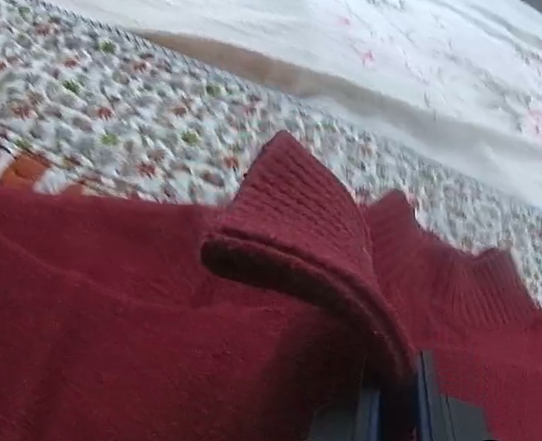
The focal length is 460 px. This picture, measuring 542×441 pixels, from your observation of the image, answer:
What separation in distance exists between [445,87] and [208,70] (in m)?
0.294

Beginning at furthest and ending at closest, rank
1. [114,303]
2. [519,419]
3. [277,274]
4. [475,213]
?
[475,213] → [519,419] → [114,303] → [277,274]

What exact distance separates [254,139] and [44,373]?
21.5 cm

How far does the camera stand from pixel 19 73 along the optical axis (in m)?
0.280

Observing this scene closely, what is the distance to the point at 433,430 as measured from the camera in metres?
0.075

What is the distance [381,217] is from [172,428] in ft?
0.625

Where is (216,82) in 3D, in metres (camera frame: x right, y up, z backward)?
(-0.048, 0.110, -0.359)

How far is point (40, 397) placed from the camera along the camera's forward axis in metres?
0.159

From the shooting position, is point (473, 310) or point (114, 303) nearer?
point (114, 303)

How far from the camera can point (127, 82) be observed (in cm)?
32.2

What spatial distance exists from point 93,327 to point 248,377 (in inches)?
2.81

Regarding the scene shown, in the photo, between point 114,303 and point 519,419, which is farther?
point 519,419

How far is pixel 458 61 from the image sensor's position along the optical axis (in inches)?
22.48

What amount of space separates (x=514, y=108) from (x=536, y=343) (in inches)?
15.05

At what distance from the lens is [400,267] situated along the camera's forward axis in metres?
0.280

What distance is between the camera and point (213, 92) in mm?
348

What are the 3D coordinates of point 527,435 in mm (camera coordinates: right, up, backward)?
(145, -129, -219)

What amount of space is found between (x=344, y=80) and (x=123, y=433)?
34.0 centimetres

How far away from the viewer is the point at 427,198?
0.355 m

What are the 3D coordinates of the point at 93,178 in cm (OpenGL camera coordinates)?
(-10.6, 2.5, -25.8)

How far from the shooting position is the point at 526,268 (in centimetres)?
34.5

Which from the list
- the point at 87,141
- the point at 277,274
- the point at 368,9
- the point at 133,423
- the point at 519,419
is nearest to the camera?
the point at 277,274

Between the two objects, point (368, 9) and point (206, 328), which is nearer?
point (206, 328)
